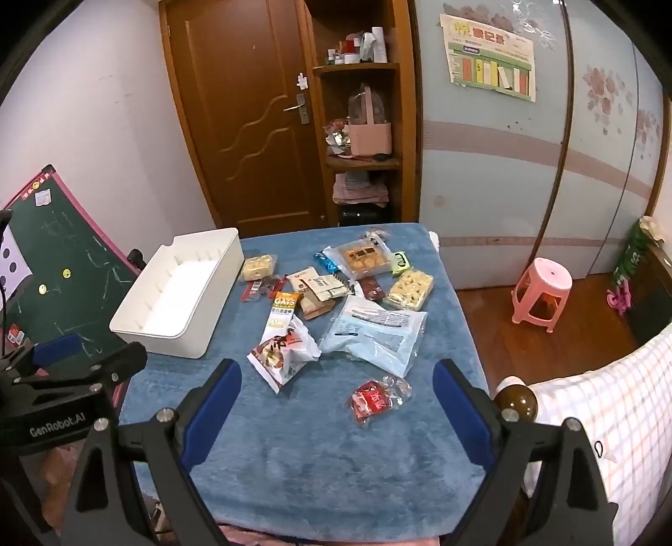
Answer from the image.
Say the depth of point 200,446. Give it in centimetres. It's roughly 6.8 centimetres from the lens.
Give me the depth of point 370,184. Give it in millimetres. I'd say 1261 millimetres.
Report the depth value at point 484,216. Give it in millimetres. It's 992 millimetres away.
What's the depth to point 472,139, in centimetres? That's 75.4 centimetres.
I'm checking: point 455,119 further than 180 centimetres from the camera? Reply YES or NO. NO
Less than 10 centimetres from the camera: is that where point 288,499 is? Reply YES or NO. NO
